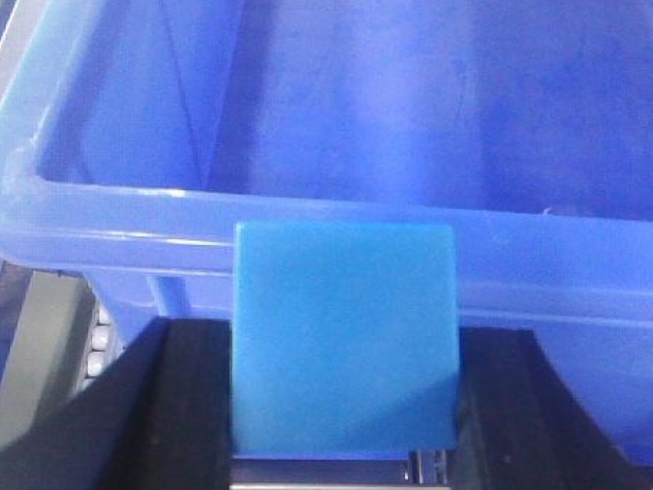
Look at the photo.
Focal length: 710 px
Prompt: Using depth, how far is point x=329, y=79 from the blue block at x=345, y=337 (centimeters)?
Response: about 35.7 cm

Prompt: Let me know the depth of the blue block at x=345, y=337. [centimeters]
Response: about 10.4 cm

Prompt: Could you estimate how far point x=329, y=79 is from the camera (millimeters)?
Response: about 441 mm

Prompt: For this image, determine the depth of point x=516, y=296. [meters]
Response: about 0.175 m

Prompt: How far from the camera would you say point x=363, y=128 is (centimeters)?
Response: about 41.9 cm

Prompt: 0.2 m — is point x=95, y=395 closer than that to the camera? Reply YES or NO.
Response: YES

